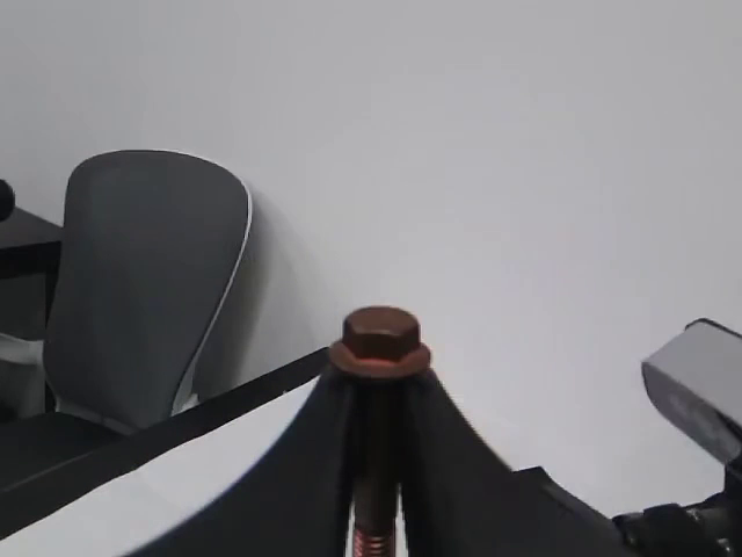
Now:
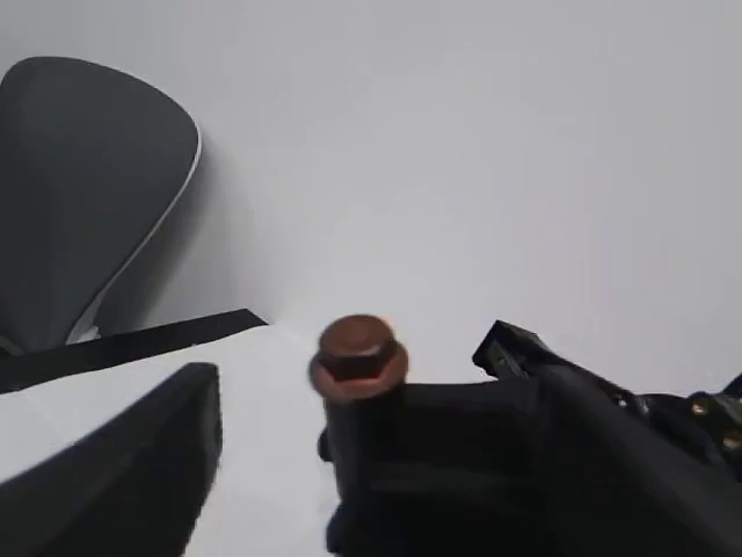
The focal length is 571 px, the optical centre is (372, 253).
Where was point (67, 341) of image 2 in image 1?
[172, 413]
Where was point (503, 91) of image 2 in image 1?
[527, 80]
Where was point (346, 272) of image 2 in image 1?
[413, 292]
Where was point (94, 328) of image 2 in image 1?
[193, 396]
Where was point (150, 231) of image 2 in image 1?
[223, 294]
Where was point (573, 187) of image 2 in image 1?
[622, 157]
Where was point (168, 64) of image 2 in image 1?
[208, 136]
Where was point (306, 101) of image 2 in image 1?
[339, 138]
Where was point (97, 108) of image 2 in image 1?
[155, 192]
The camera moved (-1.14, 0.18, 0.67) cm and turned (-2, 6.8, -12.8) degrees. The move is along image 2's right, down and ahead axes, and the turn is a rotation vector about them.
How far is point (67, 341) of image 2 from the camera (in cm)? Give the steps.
In image 1: (172, 413)
Lens distortion: small
With the camera's turn undone = (172, 413) rotated by (2, -6.8, 12.8) degrees = (64, 342)
Parallax in x = 64 - 67 = -3 px, too small to triangulate
Depth ≈ 88.3 cm
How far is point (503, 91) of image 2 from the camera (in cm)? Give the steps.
In image 1: (527, 80)
Lens distortion: small
With the camera's turn undone = (527, 80) rotated by (2, -6.8, 12.8) degrees = (494, 94)
Parallax in x = 494 - 503 = -9 px, too small to triangulate
Depth ≈ 68.8 cm
